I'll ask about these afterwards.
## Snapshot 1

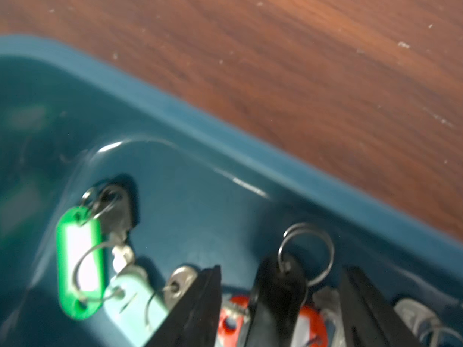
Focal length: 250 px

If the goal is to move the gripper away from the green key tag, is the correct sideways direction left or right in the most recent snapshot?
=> right
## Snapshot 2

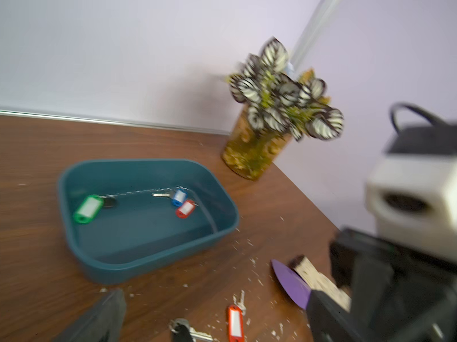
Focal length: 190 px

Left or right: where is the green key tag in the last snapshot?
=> left
